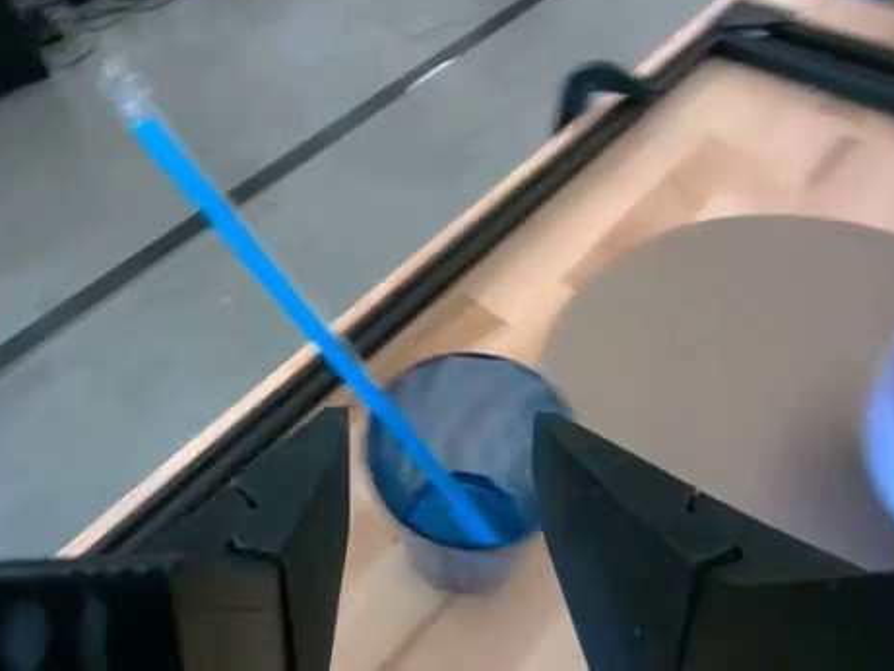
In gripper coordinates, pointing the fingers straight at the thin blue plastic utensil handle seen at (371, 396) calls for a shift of 0.7 in left and 2.4 in down.
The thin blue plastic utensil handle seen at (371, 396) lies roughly 6.0 in from the fingertips.
